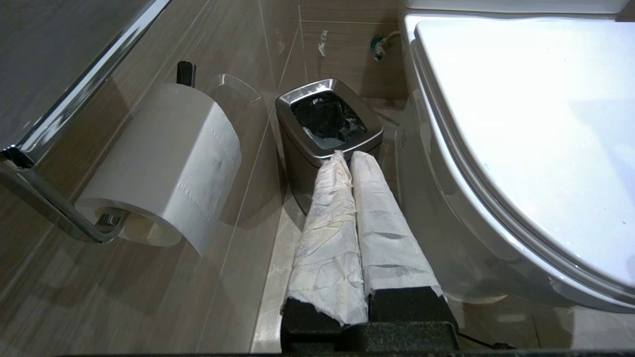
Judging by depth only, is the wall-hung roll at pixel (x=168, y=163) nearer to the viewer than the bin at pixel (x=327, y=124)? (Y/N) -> Y
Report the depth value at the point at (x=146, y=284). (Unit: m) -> 0.308 m
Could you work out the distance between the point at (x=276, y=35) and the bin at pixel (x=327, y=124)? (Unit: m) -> 0.228 m
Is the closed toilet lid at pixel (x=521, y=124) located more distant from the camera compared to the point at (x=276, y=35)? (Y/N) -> N
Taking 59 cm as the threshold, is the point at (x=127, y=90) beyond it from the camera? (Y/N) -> N
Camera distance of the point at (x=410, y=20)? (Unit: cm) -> 64.0 cm
